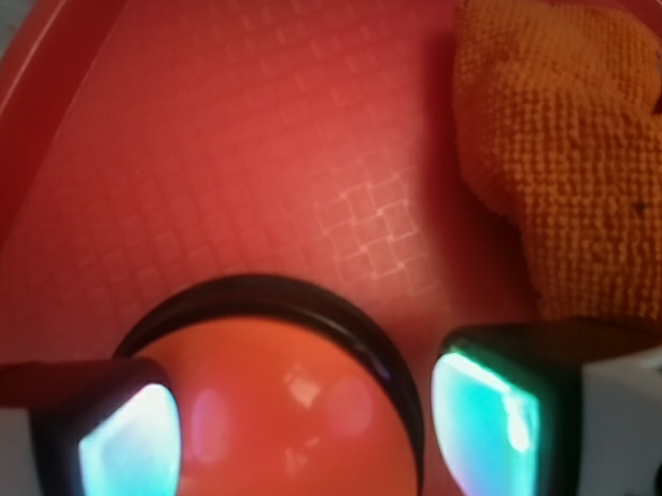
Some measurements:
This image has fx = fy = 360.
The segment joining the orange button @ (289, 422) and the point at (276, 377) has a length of 0.01 m.
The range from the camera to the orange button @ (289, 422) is 0.06 m.
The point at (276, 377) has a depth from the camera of 0.06 m.
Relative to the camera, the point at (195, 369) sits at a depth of 0.06 m.
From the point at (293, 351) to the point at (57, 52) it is 0.10 m.
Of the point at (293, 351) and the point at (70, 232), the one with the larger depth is the point at (70, 232).
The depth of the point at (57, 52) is 0.08 m.
